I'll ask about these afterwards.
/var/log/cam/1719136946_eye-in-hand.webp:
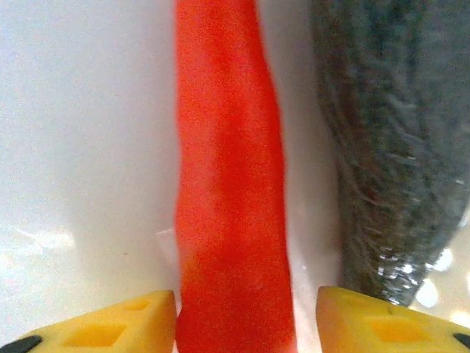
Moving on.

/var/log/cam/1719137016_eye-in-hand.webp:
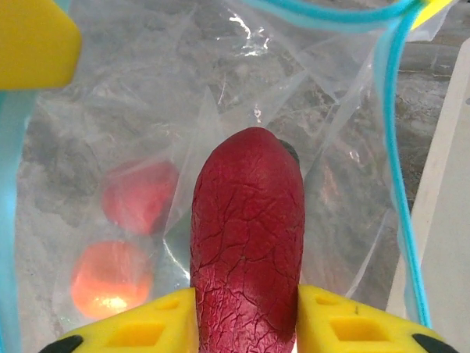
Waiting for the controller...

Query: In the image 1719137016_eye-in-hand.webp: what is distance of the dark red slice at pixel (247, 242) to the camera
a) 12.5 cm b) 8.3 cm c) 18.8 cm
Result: b) 8.3 cm
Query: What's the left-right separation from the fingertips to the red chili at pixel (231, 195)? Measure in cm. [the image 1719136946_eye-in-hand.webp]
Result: 0.4 cm left.
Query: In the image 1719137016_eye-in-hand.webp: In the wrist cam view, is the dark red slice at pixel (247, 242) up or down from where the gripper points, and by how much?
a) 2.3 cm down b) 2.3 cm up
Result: b) 2.3 cm up
